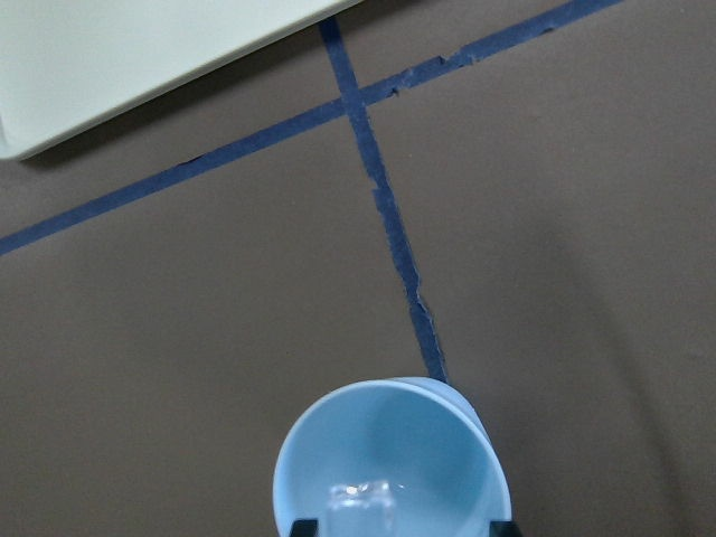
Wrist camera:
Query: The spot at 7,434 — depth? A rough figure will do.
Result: 30 cm.
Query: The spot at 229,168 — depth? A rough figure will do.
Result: 28 cm.
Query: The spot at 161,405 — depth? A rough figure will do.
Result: 28 cm.
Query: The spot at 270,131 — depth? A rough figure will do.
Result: 27 cm.
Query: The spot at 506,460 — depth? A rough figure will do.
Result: 23 cm.
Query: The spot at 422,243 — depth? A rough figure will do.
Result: 25 cm.
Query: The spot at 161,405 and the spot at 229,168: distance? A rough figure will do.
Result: 13 cm.
